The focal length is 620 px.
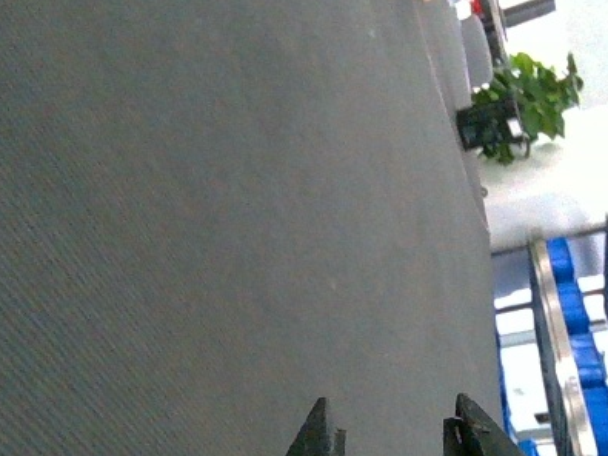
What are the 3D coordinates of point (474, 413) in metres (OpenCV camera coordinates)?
(0.039, 0.042, 0.135)

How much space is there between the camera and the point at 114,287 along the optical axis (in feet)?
0.65

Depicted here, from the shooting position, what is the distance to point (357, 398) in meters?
0.39

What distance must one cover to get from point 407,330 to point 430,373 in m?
0.08

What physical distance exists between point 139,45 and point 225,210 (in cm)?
7.7

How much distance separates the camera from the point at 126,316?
19.9 centimetres

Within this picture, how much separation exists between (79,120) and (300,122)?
226 mm

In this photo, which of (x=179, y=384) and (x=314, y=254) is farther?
(x=314, y=254)

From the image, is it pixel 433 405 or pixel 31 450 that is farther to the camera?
pixel 433 405

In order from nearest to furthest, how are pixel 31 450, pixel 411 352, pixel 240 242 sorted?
pixel 31 450
pixel 240 242
pixel 411 352

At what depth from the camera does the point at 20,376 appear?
0.16 meters

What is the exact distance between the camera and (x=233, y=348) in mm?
255

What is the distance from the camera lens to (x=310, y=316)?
1.123 ft

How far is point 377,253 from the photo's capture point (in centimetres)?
51.8

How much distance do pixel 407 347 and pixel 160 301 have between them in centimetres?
35.6

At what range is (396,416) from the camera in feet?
1.50

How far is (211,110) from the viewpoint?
29.4 centimetres

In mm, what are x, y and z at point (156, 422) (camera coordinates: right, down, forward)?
(-48, 64, 200)

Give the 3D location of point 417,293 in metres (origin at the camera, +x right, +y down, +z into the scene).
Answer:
(0.118, 0.068, 0.629)

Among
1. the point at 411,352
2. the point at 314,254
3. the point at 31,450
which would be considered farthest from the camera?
the point at 411,352

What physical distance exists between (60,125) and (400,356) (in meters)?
0.38

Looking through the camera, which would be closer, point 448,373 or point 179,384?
point 179,384
